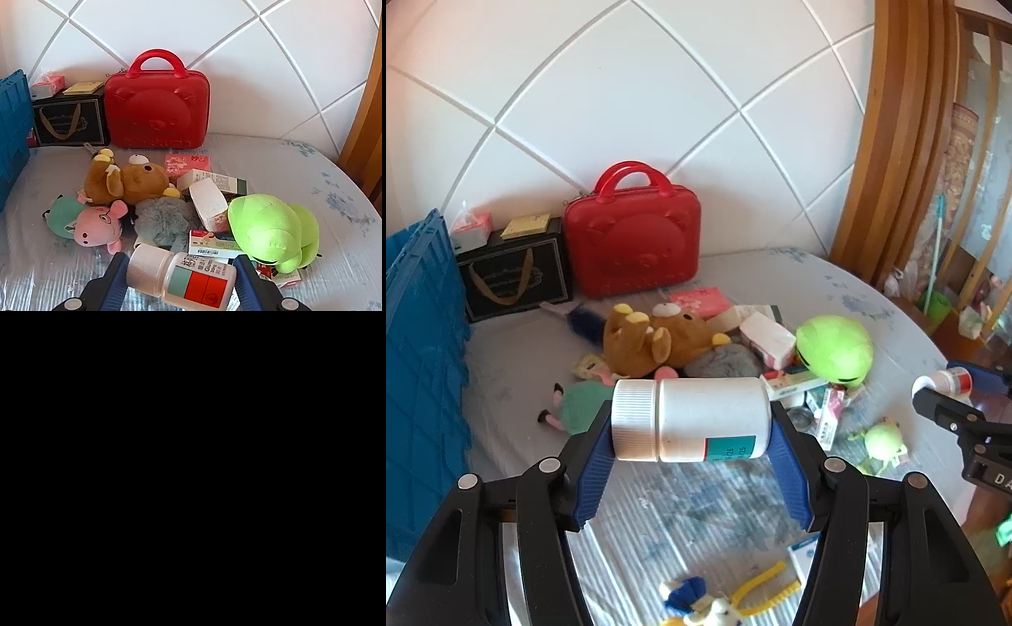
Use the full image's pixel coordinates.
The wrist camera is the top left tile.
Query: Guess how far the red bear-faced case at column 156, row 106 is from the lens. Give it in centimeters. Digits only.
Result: 62.7
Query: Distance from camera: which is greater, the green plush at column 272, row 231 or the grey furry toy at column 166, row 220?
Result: grey furry toy
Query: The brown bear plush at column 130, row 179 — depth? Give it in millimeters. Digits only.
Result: 435
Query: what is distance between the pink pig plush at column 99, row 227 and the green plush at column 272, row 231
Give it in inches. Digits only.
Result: 11.2
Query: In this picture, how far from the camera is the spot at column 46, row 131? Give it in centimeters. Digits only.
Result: 69.6
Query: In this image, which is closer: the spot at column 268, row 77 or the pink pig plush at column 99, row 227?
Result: pink pig plush at column 99, row 227
